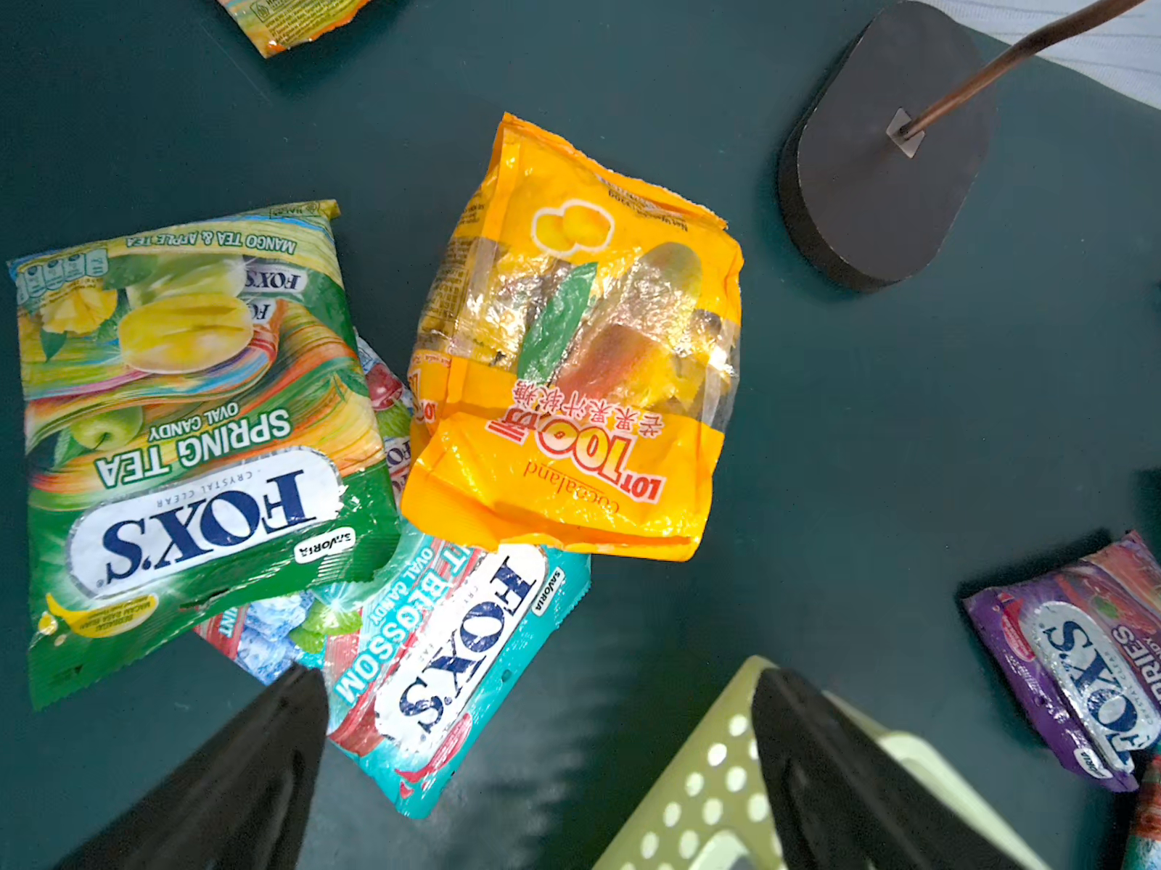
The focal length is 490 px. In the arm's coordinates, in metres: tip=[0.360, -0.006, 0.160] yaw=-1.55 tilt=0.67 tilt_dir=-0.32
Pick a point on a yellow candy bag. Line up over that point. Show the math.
Yellow candy bag: at (575, 354)
Spot straight below the gripper: (469, 591)
Error right in the image ≈ 0.042 m
Error up in the image ≈ 0.096 m
Image right, in the arm's axes = (cos(yaw), sin(yaw)) = (cos(-1.55), sin(-1.55)) = (0.021, -1.000)
Image up, in the arm's axes = (-sin(yaw), cos(yaw)) = (1.000, 0.021)
Move = error right · image right + error up · image up = 0.042 · (0.021, -1.000) + 0.096 · (1.000, 0.021) = (0.097, -0.040) m
Goal = tip + move = (0.360, -0.006) + (0.097, -0.040) = (0.457, -0.046) m
Length of the move = √(0.097² + (-0.040)²) = 0.105 m
Already lined up (within 0.02 m)? 0.105 ≥ 0.02, so no
